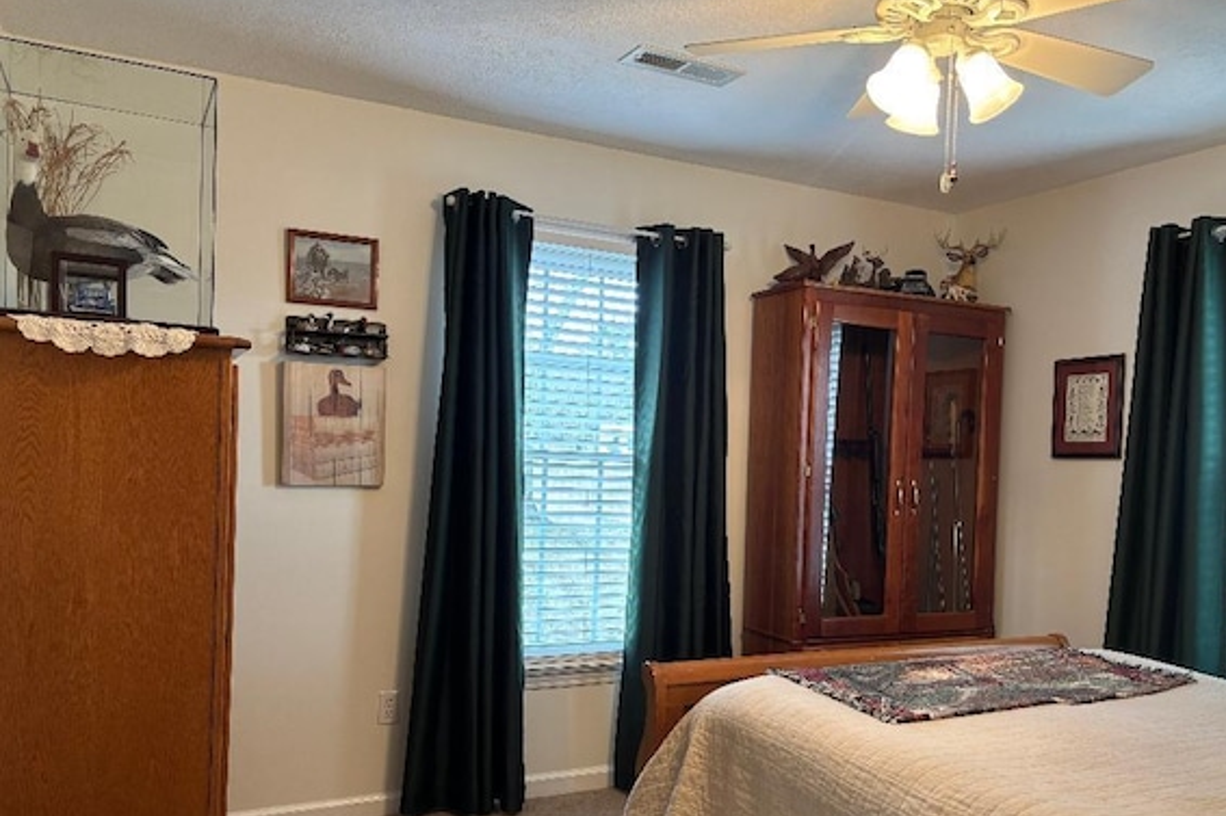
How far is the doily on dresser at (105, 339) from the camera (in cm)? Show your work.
Edge pixels: (18, 331), (194, 343)
Physical size ≈ 31.1 cm
Size in pixels = √((194 − 18)² + (343 − 331)²) = 176 px
Focal length ≈ 1010 px
Distance = focal length × physical size / size in pixels = 1010 × 31.1 / 176 = 178.5 cm
